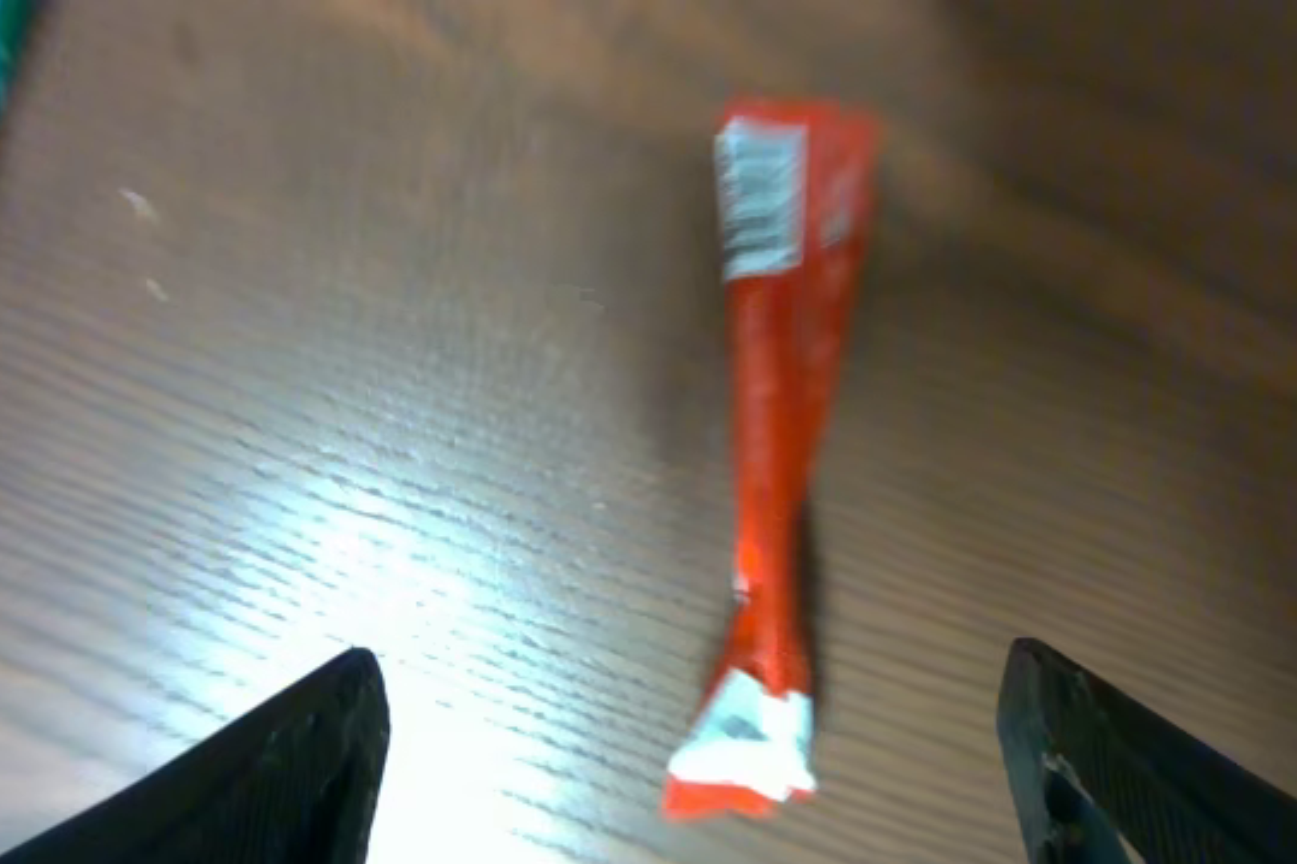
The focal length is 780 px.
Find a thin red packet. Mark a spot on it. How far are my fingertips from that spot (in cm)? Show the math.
Where the fingertips would meet: at (677, 716), depth ~ 9.5 cm
Thin red packet: at (795, 145), depth ~ 17.2 cm
Ahead = object depth - fingertip depth = 17.2 - 9.5 = 7.7 cm
Right of the fingertips ~ 2.6 cm
Down from the fingertips ~ -9.7 cm
Straight-line distance = sqrt(ahead**2 + right**2 + down**2) = sqrt(7.7**2 + 2.6**2 + (-9.7)**2) = 12.7 cm
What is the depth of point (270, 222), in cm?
16.9
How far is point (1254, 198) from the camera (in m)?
0.177
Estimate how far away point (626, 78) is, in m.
0.169
